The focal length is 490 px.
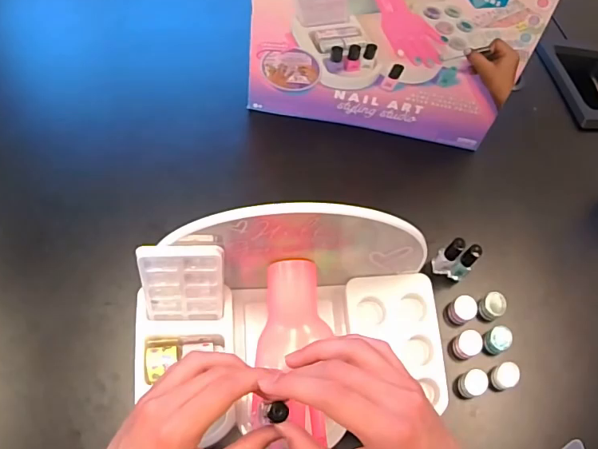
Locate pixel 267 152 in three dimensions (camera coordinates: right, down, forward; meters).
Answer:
(-0.040, -0.090, 0.617)

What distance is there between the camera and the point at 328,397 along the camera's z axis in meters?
0.256

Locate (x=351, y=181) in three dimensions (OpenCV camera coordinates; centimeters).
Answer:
(6.6, -5.3, 60.7)

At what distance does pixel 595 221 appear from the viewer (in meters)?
0.617

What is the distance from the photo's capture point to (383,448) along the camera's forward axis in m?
0.253

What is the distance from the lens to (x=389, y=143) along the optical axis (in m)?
0.625

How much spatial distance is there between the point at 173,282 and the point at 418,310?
9.24 inches

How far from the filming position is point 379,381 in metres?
0.276

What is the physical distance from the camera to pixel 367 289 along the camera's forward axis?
47.2 cm

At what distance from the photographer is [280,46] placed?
51.8cm

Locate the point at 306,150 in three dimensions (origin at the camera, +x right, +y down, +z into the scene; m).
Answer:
(0.010, -0.092, 0.609)

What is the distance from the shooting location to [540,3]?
1.371 feet

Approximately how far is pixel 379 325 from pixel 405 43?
29.1 cm

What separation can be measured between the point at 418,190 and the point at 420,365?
9.52 inches

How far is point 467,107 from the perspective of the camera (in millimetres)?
565
